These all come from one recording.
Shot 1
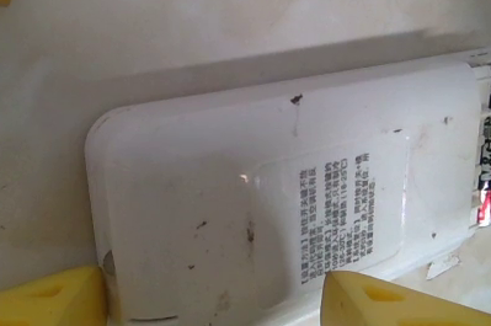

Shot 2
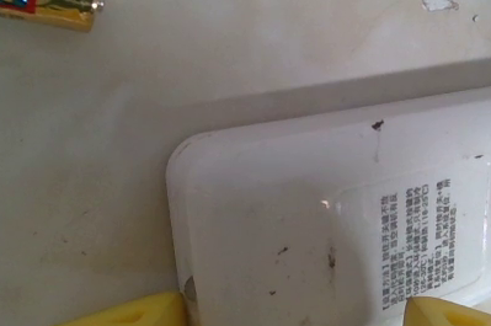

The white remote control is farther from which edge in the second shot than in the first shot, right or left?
Left.
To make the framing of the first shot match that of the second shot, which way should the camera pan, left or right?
Left.
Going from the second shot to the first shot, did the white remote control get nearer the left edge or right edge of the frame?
Left edge.
